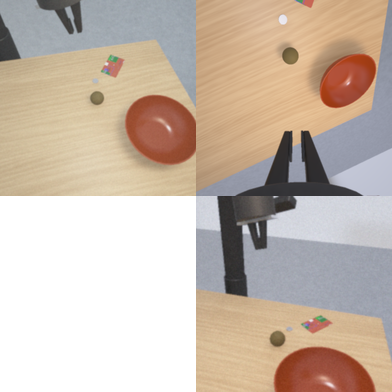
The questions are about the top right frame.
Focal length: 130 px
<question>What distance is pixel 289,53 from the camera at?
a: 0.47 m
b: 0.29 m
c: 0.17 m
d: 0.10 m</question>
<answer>b: 0.29 m</answer>
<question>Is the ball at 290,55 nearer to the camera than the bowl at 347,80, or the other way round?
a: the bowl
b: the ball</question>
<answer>b: the ball</answer>
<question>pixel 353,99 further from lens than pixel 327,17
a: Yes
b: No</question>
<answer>a: Yes</answer>
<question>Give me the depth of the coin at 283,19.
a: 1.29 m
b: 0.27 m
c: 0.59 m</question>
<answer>b: 0.27 m</answer>
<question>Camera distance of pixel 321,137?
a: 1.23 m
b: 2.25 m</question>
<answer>b: 2.25 m</answer>
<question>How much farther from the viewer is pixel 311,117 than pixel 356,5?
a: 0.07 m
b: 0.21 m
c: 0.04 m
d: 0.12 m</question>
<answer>b: 0.21 m</answer>
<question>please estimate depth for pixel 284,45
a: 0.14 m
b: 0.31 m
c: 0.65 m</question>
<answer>b: 0.31 m</answer>
